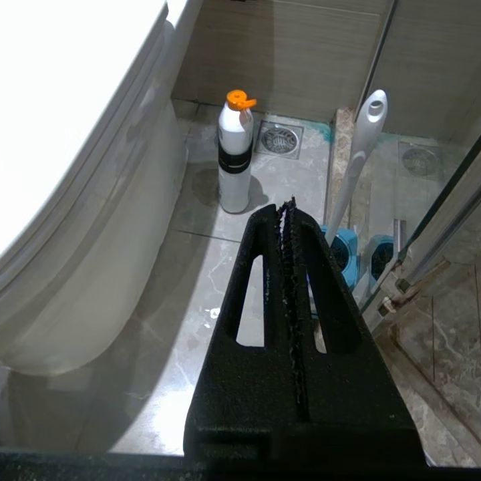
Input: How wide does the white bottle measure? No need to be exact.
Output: About 58 mm
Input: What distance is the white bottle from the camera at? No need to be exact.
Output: About 704 mm
